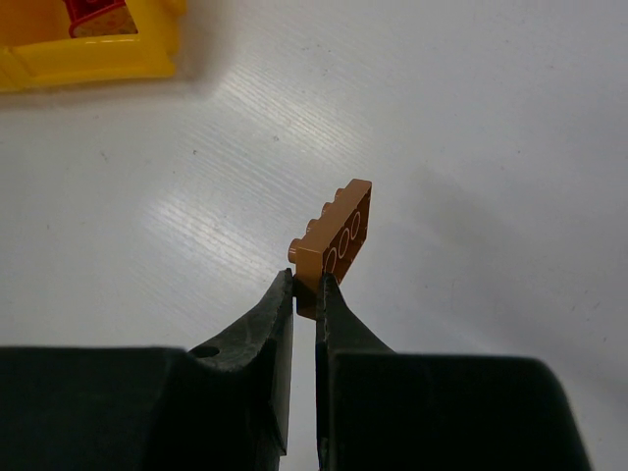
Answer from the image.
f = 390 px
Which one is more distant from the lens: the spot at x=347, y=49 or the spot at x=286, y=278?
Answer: That would be the spot at x=347, y=49.
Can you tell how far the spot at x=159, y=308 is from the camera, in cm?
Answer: That's 30 centimeters.
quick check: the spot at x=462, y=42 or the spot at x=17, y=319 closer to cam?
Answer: That would be the spot at x=462, y=42.
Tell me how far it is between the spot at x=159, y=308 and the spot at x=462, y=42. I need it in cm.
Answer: They're about 29 centimeters apart.
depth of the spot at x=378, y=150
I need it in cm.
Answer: I'd estimate 27 centimeters.
